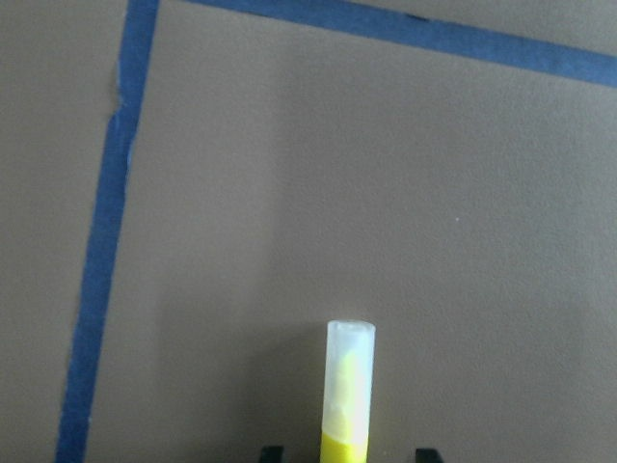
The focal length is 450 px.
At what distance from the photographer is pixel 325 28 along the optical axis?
15.0 cm

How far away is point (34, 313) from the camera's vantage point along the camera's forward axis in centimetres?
15.2

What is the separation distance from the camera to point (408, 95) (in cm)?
15.2

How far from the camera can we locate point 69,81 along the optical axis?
0.485 feet

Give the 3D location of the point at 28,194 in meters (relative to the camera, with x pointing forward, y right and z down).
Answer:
(0.150, -0.095, -0.012)

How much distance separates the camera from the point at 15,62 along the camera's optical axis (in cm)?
14.7

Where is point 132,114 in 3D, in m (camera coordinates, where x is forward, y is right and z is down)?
(0.149, -0.059, -0.039)

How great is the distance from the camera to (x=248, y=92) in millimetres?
150

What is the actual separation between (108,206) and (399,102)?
105 millimetres

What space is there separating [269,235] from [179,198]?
0.108 ft

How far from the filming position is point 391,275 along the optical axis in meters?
0.155

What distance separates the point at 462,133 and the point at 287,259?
0.244 ft

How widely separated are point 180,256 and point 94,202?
0.111ft

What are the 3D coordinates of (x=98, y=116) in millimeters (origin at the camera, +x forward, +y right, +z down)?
(149, -70, -38)

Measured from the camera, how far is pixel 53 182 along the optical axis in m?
0.150

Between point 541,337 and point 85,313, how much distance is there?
0.524ft

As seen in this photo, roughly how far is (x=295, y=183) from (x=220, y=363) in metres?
0.068

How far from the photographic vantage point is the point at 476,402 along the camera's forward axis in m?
0.159
